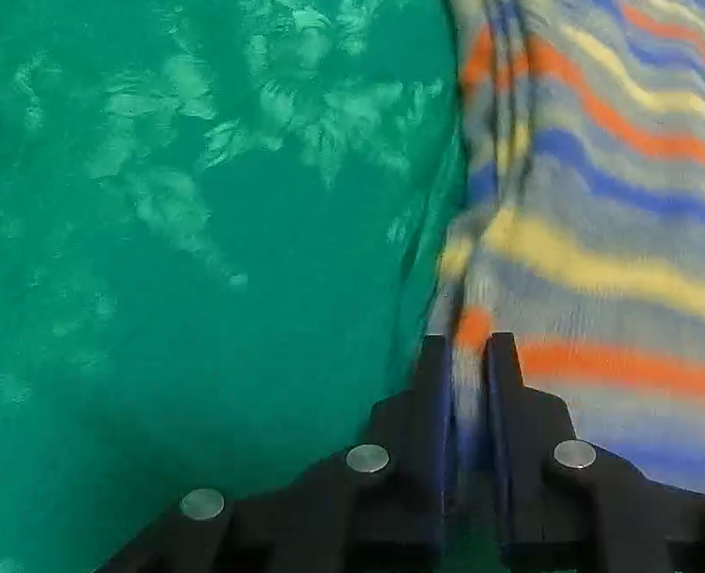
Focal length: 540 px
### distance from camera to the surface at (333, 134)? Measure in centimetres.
14.7 cm

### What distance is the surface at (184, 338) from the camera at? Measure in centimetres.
11.8 cm

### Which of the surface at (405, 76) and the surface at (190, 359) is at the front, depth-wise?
the surface at (190, 359)

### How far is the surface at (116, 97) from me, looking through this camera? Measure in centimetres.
13.8 cm

